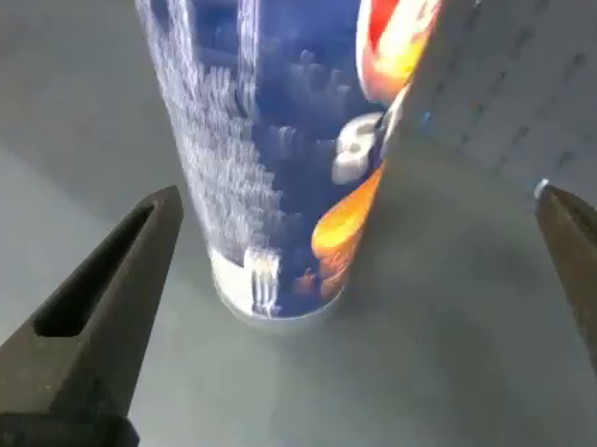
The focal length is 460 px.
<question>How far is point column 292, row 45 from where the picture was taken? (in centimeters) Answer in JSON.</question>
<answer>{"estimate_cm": 8.1}</answer>
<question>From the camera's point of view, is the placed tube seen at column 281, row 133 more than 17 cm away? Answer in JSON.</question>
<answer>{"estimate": false}</answer>
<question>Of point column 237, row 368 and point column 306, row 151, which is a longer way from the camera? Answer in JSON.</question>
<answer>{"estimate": "point column 237, row 368"}</answer>
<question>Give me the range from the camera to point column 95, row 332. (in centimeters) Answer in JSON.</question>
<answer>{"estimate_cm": 8.0}</answer>
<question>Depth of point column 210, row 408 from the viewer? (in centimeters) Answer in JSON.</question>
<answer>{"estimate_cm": 19.8}</answer>
